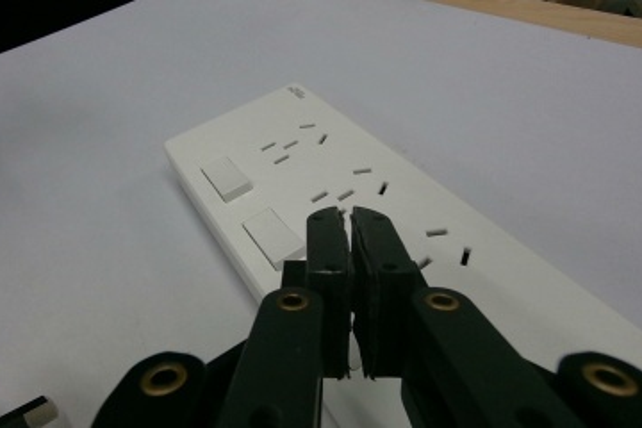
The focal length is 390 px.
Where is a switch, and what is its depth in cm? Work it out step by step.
Position in the image: (279, 243)
Endpoints: (261, 248), (288, 228)
Size in pixels = √((288 − 261)² + (248 − 228)²) = 34 px
Actual size ≈ 1.3 cm
Distance = focal length × actual size ÷ size in pixels = 390 × 1.3 ÷ 34 = 14.9 cm
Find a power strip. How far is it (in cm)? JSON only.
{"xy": [279, 161], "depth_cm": 17.9}
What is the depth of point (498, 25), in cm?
29.1
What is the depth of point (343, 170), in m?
0.170
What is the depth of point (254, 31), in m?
0.334
